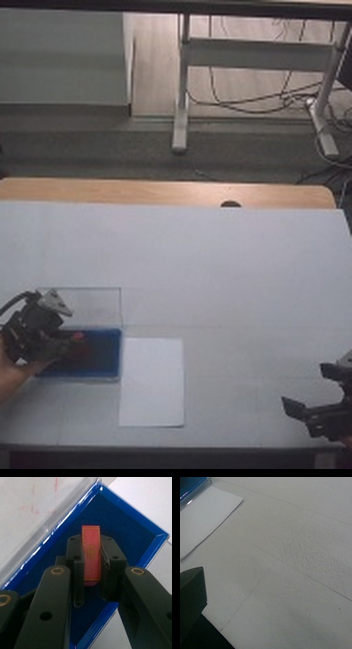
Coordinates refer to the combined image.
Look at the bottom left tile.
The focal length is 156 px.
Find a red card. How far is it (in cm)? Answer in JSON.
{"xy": [91, 555], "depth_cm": 10.3}
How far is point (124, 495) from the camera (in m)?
0.158
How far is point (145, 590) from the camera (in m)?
0.067
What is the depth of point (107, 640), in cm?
13.5
